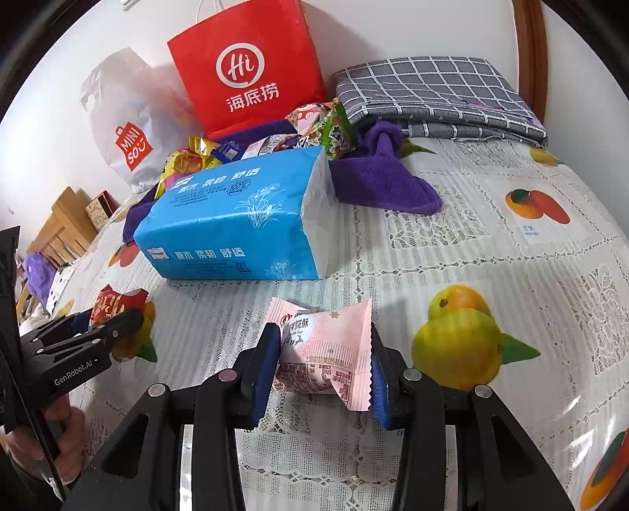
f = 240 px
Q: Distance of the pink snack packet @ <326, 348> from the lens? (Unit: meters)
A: Roughly 0.095m
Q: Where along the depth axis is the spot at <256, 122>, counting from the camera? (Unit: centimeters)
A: Roughly 35.2cm
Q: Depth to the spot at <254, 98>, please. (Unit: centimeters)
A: Roughly 31.9cm
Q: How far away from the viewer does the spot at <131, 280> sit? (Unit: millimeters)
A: Roughly 212mm
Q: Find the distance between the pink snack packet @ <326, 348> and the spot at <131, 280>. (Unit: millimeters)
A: Roughly 245mm
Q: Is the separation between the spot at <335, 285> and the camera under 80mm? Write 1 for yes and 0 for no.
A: 0
